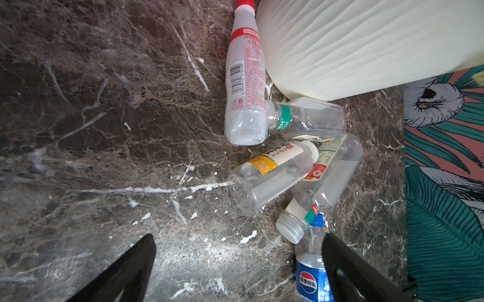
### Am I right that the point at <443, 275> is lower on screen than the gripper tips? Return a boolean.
True.

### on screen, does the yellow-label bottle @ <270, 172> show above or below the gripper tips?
In the picture, the yellow-label bottle @ <270, 172> is above the gripper tips.

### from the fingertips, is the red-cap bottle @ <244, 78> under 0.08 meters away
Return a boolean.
False

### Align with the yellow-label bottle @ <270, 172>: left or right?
Confirmed: right.

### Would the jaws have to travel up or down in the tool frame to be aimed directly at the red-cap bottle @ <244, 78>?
In gripper coordinates, pointing straight at the red-cap bottle @ <244, 78> requires the gripper to move up.

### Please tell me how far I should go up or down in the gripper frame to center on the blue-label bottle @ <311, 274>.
The gripper's vertical error to the blue-label bottle @ <311, 274>, expressed in its own frame, is 19 centimeters down.

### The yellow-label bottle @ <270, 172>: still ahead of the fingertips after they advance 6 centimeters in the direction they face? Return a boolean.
True

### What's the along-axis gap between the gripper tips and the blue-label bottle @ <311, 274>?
I'd say 8 centimeters.

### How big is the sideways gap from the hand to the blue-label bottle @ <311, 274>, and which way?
From here, 11 centimeters right.

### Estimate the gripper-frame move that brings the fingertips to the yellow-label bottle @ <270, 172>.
The gripper should go 4 centimeters right, 4 centimeters down and 11 centimeters forward.

